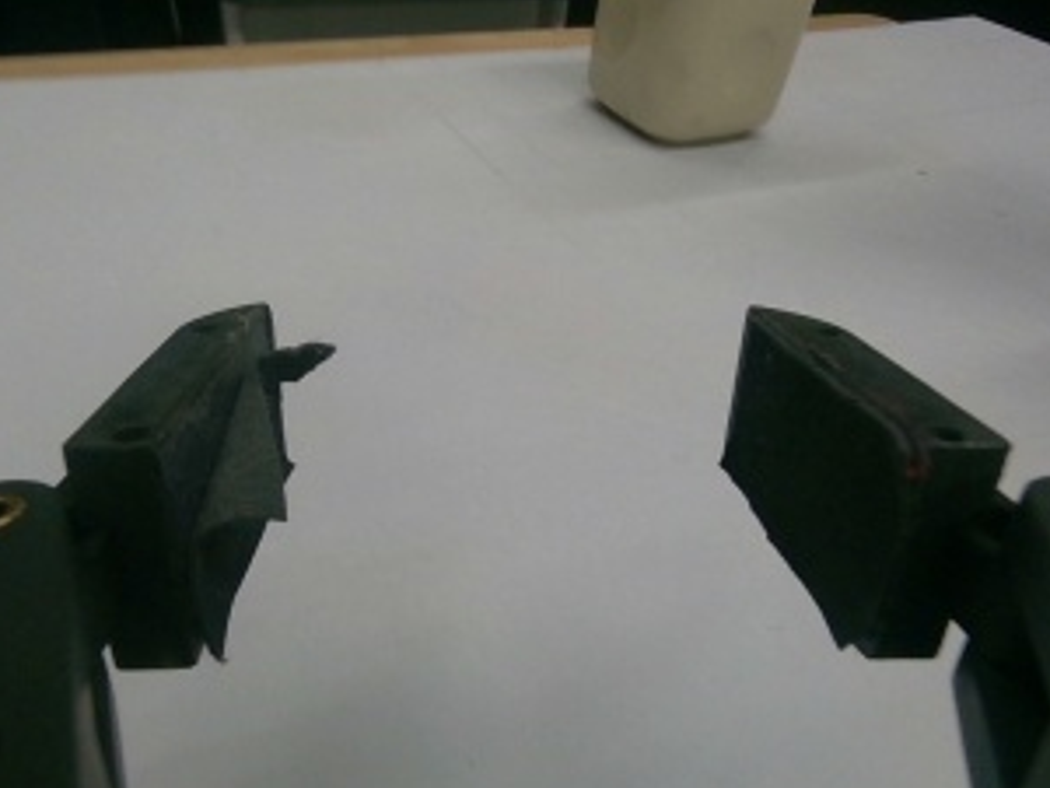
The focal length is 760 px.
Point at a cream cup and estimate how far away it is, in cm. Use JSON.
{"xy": [698, 57], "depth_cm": 34.3}
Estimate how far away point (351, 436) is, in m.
0.210
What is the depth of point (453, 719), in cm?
15.3
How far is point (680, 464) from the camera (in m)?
0.213
